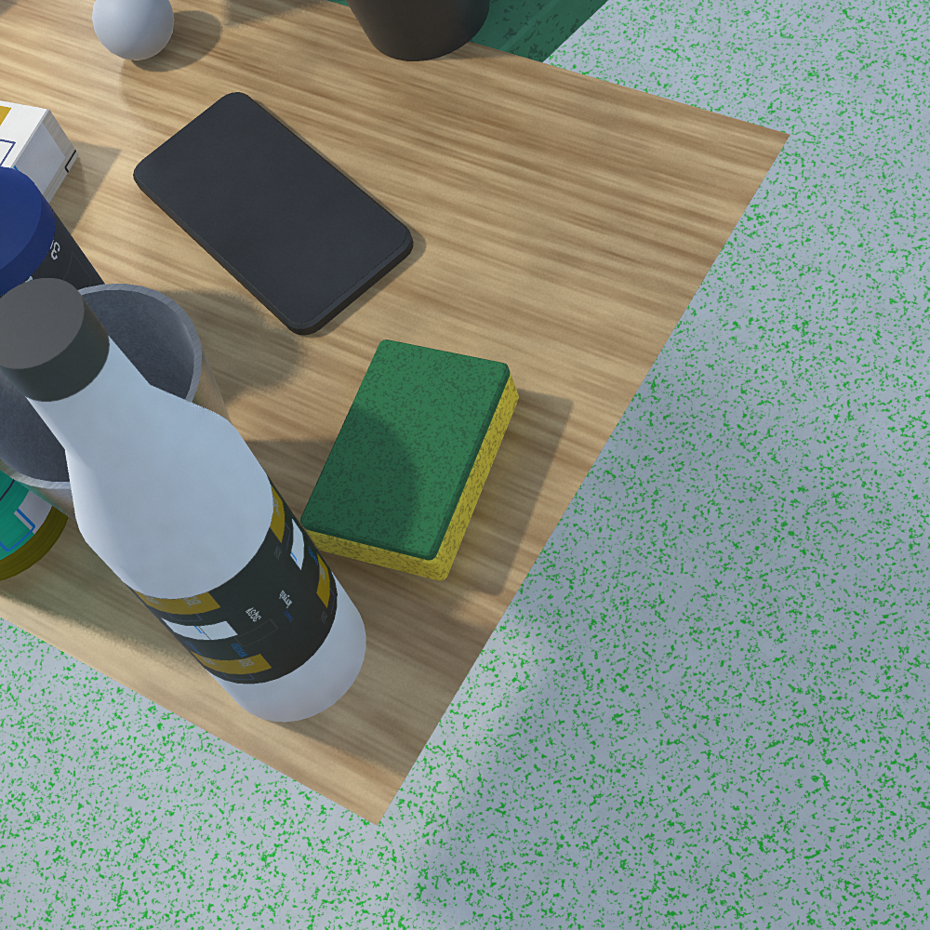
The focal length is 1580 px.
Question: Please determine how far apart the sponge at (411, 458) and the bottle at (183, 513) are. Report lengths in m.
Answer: 0.158 metres

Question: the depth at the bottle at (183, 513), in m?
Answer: 0.485 metres

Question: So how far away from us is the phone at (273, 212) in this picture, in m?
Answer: 0.732 metres

